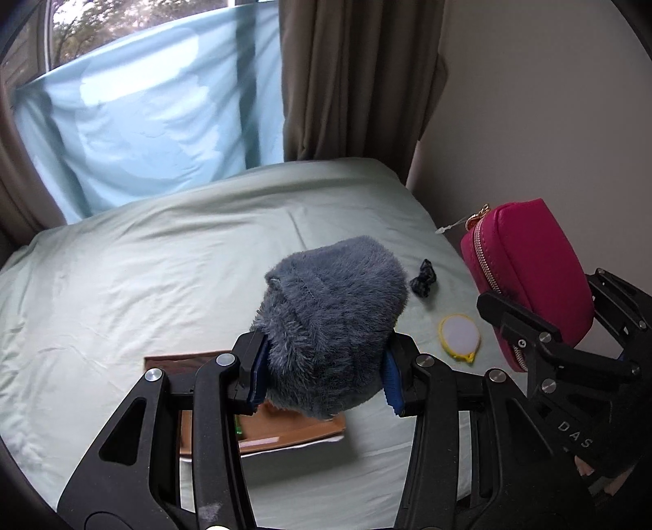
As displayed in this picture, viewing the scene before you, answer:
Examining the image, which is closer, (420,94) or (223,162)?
(420,94)

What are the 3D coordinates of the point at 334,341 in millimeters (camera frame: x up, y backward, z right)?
(-31, -84, 3)

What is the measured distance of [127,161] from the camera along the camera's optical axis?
776mm

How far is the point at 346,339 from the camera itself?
0.085 metres

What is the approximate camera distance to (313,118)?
728mm

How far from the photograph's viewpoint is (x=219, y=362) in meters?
0.073

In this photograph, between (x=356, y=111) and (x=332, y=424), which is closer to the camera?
(x=332, y=424)

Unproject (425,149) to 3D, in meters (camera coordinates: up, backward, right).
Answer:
(0.413, -0.885, 0.404)

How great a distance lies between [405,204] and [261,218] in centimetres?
45.1

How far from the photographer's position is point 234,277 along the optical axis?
0.568m

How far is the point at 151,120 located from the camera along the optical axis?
71.0 centimetres

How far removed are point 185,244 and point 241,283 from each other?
216 mm

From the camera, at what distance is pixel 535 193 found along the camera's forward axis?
0.486 metres

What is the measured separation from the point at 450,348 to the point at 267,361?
1.629 feet

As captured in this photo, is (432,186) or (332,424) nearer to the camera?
(332,424)

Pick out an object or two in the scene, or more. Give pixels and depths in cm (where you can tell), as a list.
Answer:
- pale green sheet (143, 265): 55.5 cm
- black scrunchie (424, 281): 54.5 cm
- wall (530, 102)
- open cardboard box (285, 428): 36.5 cm
- pouch (530, 277): 10.4 cm
- light blue cloth (155, 110): 68.7 cm

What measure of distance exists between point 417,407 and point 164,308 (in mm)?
595

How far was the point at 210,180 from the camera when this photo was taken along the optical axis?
102.6 cm
